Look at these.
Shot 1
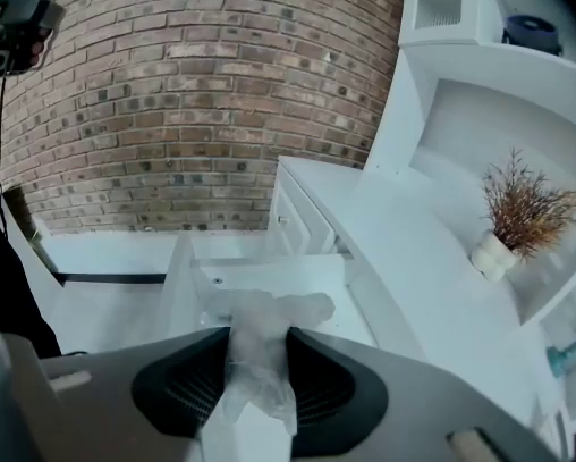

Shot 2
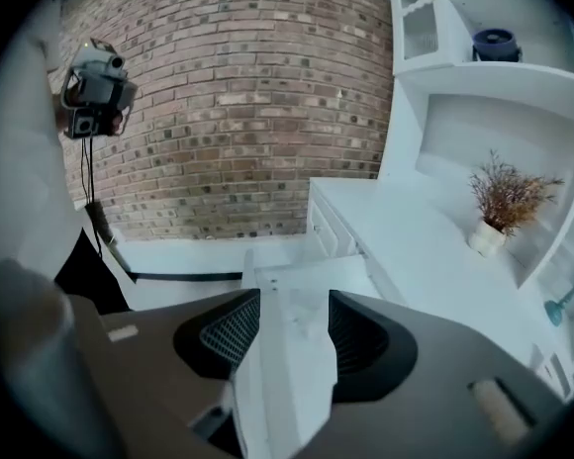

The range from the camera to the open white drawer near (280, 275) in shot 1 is 26.1 cm.
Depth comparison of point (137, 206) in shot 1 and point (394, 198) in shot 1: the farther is point (137, 206) in shot 1.
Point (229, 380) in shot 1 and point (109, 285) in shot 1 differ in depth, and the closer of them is point (229, 380) in shot 1.
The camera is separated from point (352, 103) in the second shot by 53.4 cm.
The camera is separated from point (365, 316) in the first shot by 27.8 cm.
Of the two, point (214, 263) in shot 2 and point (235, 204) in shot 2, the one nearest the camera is point (235, 204) in shot 2.
